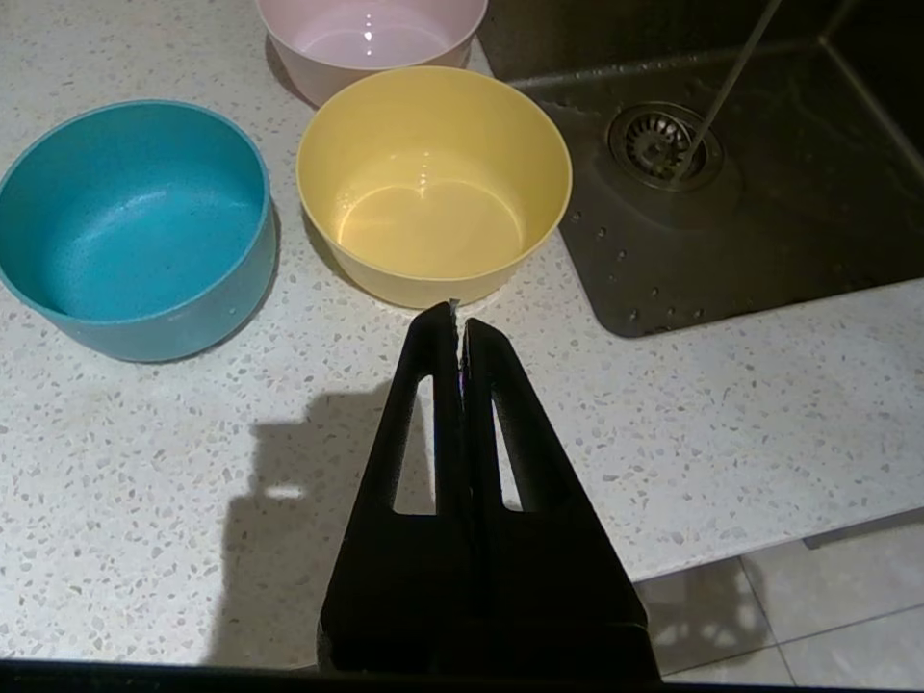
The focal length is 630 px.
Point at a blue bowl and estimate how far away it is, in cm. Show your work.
Location: (132, 224)
Edges: (113, 105), (149, 361)
Size in pixels = √((149 - 113)² + (361 - 105)²) = 259 px
Real size ≈ 11.9 cm
Distance from the camera = focal length · real size / size in pixels = 630 · 11.9 / 259 = 28.9 cm
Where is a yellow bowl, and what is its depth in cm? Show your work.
Location: (431, 160)
Edges: (330, 245), (542, 112)
Size in pixels = √((542 - 330)² + (245 - 112)²) = 250 px
Real size ≈ 12.1 cm
Distance from the camera = focal length · real size / size in pixels = 630 · 12.1 / 250 = 30.5 cm
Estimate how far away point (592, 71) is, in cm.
37.8
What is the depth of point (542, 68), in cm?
37.8
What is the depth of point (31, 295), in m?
0.261
